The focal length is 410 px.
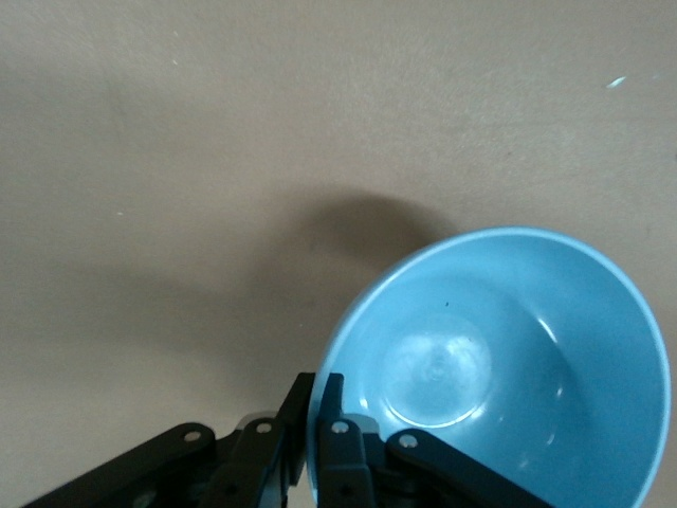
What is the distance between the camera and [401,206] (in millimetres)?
203

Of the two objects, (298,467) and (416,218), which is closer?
(298,467)

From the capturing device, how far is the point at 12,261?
0.180 meters

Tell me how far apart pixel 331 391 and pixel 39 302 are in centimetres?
14.4

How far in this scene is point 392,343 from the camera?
0.188 meters

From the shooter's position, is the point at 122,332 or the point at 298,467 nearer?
the point at 298,467

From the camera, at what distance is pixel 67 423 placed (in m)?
0.205

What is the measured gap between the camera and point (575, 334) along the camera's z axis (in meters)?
0.178

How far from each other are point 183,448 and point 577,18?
237 millimetres

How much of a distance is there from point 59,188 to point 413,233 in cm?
16.1

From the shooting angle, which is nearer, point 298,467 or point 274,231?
point 298,467

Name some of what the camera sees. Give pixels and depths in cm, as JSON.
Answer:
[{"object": "bowl", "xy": [497, 370], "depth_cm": 19.6}]

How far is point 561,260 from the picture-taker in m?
0.156

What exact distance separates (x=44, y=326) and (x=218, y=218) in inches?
3.81

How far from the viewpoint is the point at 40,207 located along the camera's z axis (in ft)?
0.574

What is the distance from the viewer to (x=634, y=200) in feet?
0.728

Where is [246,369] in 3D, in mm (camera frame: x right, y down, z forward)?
(-49, 58, 212)

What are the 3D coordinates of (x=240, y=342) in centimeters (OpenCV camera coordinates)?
(-5.1, 4.2, 20.8)
